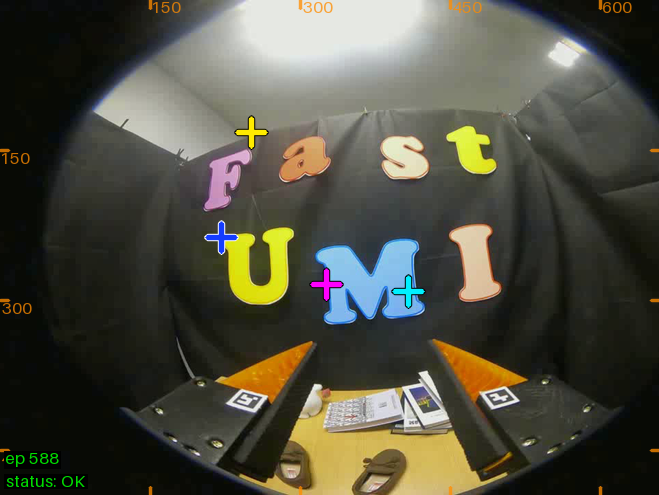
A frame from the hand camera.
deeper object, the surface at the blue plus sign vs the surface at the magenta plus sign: surface at the blue plus sign
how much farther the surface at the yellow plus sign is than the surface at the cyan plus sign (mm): 1139
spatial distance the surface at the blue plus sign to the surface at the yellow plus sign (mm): 1593
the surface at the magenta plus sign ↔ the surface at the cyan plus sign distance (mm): 316
